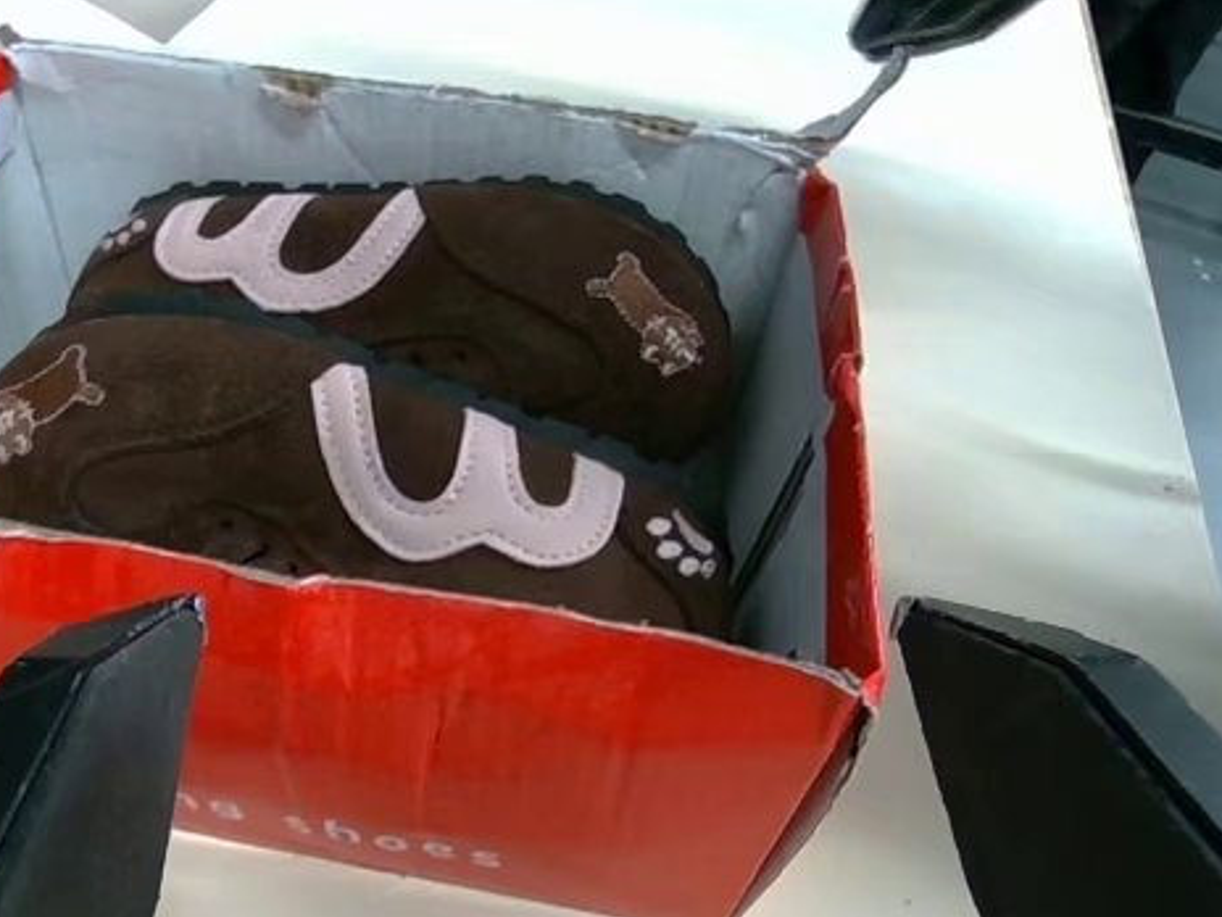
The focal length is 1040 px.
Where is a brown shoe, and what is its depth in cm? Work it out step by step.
Position in the image: (541, 296)
Edge pixels: (140, 205), (729, 350)
Apparent size = sqrt((729 - 140)**2 + (350 - 205)**2) = 607 px
Physical size ~ 14.1 cm
Depth = focal length * physical size / apparent size = 1040 * 14.1 / 607 = 24.2 cm
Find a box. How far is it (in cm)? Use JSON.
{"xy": [535, 752], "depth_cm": 16.3}
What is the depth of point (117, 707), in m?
0.080
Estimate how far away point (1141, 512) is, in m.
0.280
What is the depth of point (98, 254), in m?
0.239
